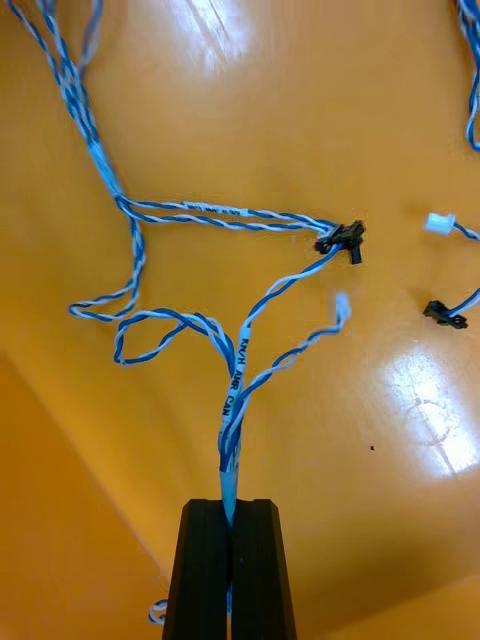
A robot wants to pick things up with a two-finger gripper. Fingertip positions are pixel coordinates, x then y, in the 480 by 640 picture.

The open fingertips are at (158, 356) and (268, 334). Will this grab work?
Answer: No

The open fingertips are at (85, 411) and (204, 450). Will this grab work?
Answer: No

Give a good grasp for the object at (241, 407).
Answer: [[197, 417], [270, 417]]

